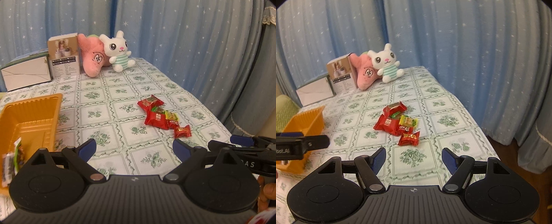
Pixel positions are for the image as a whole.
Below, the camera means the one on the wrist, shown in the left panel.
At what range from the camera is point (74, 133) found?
0.965 feet

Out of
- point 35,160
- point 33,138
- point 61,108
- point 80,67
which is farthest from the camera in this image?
point 80,67

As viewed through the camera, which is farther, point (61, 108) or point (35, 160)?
point (61, 108)

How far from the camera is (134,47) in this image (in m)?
0.73

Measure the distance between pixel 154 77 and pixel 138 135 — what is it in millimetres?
331

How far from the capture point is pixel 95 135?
0.973 ft

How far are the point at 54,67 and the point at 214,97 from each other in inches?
49.49

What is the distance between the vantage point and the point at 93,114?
352 mm

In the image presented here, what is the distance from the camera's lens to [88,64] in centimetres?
50.0

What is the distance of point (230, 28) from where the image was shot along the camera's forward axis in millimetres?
664

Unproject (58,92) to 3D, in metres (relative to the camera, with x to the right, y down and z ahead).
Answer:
(-0.288, -0.064, 0.421)

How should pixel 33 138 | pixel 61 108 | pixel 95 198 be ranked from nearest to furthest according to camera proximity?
pixel 95 198
pixel 33 138
pixel 61 108

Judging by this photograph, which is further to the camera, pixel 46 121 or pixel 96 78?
pixel 96 78

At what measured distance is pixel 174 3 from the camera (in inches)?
23.04

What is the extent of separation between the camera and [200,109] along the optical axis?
0.41m

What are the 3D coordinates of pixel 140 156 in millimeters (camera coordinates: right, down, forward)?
(14, 102, 265)

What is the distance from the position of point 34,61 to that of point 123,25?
0.51 meters

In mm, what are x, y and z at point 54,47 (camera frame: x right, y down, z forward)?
(-336, -260, 418)

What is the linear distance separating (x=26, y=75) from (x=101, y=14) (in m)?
0.50

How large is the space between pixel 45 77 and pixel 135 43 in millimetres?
544

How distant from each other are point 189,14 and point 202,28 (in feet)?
0.50

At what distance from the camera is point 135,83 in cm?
50.2

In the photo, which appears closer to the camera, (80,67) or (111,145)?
(111,145)
